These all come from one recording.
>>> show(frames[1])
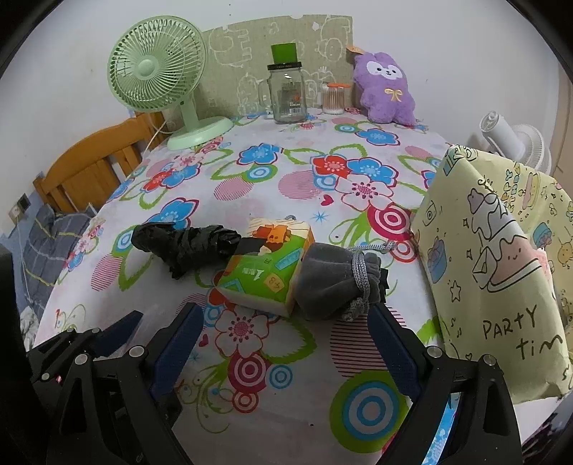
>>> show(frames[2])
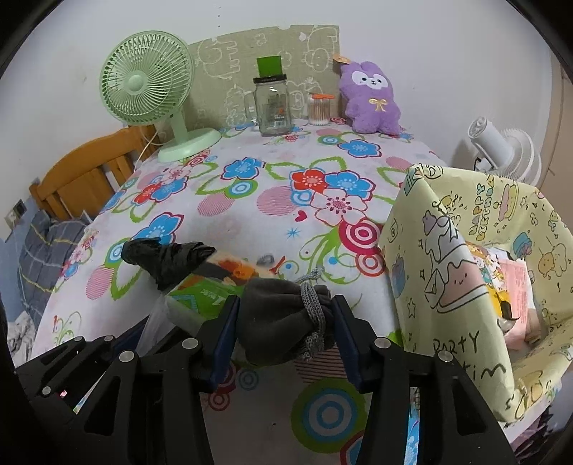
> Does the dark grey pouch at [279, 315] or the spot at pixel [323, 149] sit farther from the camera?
the spot at pixel [323, 149]
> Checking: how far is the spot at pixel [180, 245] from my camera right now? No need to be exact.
roughly 21 cm
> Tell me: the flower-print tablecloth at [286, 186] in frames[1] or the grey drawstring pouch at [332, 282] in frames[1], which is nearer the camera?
the grey drawstring pouch
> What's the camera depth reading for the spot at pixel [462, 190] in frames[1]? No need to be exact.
roughly 9 cm
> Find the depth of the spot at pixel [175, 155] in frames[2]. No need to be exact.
roughly 43 cm
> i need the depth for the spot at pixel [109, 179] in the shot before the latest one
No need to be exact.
roughly 62 cm
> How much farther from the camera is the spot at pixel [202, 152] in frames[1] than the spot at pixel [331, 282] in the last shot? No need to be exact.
20 cm
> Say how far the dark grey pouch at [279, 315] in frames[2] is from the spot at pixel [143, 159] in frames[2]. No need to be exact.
roughly 70 cm
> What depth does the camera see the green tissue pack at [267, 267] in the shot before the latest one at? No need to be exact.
roughly 15 cm
